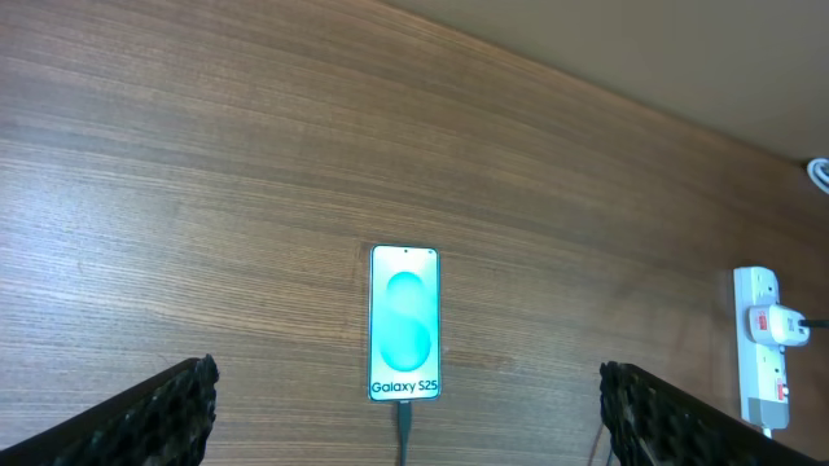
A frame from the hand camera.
Question: To crop the socket out of the photo while keeping the phone, which edge should you trim from: top or bottom?
Answer: bottom

Question: With a dark bar growing down from the image's top, would the phone stay uncovered longer than the socket?
Answer: no

Question: Which side of the socket, right or left, should a spoon go if it must sit between the socket and the phone in the picture?
Answer: left

Question: Which word wrongly describes where the socket is relative to the phone, right or left?
Answer: left

